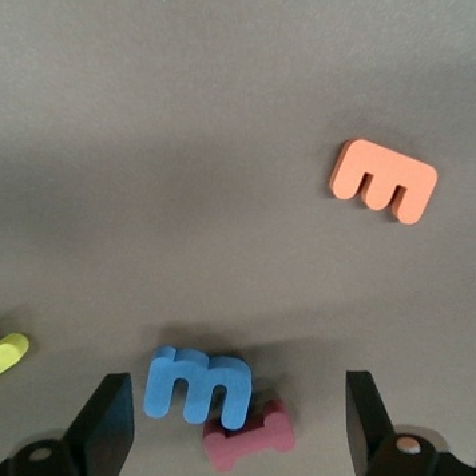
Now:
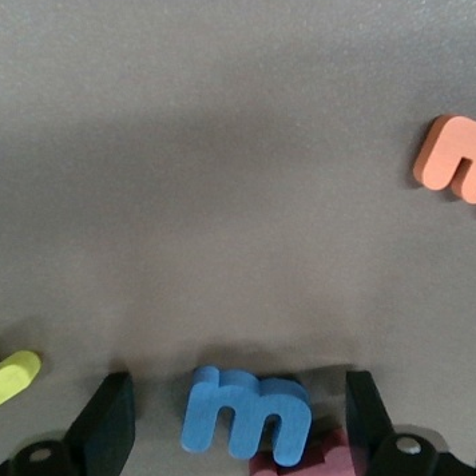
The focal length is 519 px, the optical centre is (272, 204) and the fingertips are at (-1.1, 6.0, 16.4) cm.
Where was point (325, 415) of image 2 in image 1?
[267, 388]
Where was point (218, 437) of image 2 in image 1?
[175, 405]
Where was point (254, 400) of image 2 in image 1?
[204, 373]
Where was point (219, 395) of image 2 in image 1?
[174, 369]
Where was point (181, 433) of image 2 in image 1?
[143, 401]
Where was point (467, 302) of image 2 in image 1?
[380, 292]
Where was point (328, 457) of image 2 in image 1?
[266, 422]
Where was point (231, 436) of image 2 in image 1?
[186, 404]
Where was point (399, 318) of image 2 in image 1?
[324, 305]
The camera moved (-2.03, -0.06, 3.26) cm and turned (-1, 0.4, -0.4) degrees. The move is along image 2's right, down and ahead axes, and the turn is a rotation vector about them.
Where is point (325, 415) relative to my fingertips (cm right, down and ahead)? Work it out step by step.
In image 1: (267, 388)
Lens distortion: small
Corrected for the turn = (267, 388) rotated by (1, -0.4, 0.4) degrees = (262, 378)
Disparity in x = 262 - 325 = -63 px
Pixels from centre = 262 - 272 = -10 px
Depth = (focal length · move right - pixels from centre · move ahead) / disparity = (519 · (-2.03) - (-10) · 3.26) / (-63) = (-1053.57 - (-32.6)) / (-63) = -1020.97 / (-63) = 16.2 cm
Right of the camera = (x - centre x) · depth / focal length = (325 - 272) · 16.2 / 519 = 1.7 cm
Down from the camera = (y - centre y) · depth / focal length = (415 - 204) · 16.2 / 519 = 6.6 cm
Offset = (right, down, depth) - fingertips = (1.7, 6.6, 16.2) - (-1.1, 6.0, 16.4) = (2.8, 0.6, -0.2) cm
Would closing now pinch that exact spot? maybe
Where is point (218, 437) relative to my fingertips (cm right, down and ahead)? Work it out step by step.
In image 1: (175, 405)
Lens distortion: small
Corrected for the turn = (175, 405) rotated by (1, -0.4, 0.4) degrees = (171, 394)
Disparity in x = 171 - 218 = -47 px
Pixels from centre = 171 - 272 = -101 px
Depth = (focal length · move right - pixels from centre · move ahead) / disparity = (519 · (-2.03) - (-101) · 3.26) / (-47) = (-1053.57 - (-329.26)) / (-47) = -724.31 / (-47) = 15.4 cm
Right of the camera = (x - centre x) · depth / focal length = (218 - 272) · 15.4 / 519 = -1.6 cm
Down from the camera = (y - centre y) · depth / focal length = (437 - 204) · 15.4 / 519 = 6.9 cm
Offset = (right, down, depth) - fingertips = (-1.6, 6.9, 15.4) - (-1.1, 6.0, 16.4) = (-0.5, 0.9, -1.0) cm
Would closing now pinch that exact spot? yes
